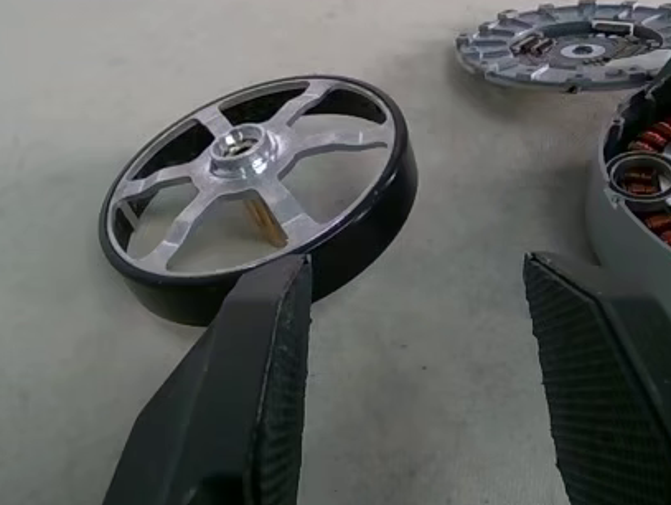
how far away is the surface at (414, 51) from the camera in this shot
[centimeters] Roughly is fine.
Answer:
about 25 cm
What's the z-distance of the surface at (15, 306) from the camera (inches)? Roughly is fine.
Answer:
about 7 in
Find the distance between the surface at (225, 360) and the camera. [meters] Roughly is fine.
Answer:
about 0.07 m
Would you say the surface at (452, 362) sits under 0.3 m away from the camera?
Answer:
yes
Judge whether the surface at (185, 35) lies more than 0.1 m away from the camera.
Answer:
yes
